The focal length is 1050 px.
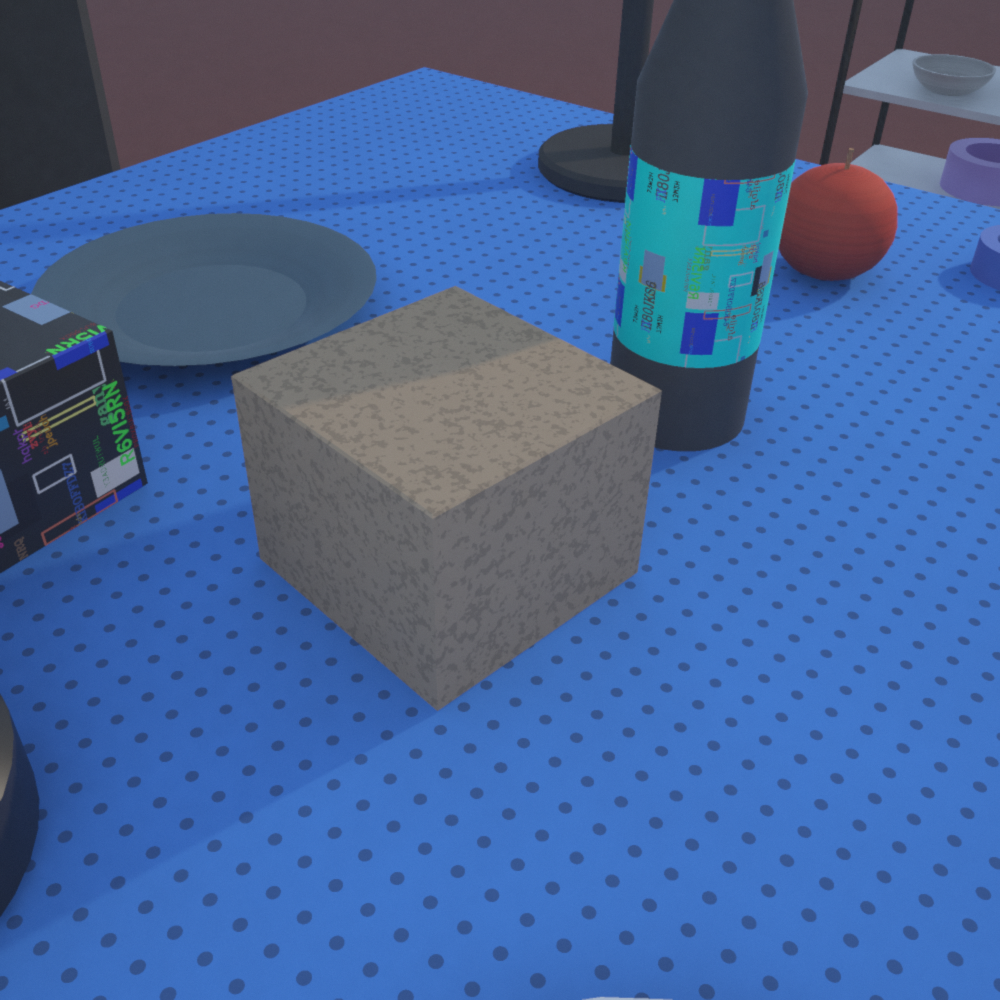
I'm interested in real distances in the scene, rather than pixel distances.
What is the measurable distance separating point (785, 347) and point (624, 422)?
0.216 m

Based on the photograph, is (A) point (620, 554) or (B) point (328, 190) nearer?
(A) point (620, 554)

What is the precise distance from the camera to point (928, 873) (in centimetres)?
28.2

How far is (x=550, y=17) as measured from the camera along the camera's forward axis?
143.87 inches

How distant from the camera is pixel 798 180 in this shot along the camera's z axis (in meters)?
0.544

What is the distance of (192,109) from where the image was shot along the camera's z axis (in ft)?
9.200

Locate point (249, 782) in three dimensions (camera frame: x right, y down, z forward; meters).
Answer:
(-0.072, 0.081, 0.301)

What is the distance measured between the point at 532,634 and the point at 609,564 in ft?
0.123

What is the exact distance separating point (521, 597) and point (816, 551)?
126 millimetres

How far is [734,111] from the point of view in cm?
35.0

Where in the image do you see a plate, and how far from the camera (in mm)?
(212, 286), 536 mm

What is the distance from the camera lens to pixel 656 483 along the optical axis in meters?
0.417

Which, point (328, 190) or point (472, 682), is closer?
point (472, 682)

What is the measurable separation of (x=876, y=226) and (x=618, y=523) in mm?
274

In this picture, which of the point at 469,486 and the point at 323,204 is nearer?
the point at 469,486

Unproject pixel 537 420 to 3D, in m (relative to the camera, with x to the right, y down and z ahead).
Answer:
(0.011, -0.024, 0.312)

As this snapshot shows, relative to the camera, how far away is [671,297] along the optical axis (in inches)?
15.56

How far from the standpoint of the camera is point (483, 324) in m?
0.358
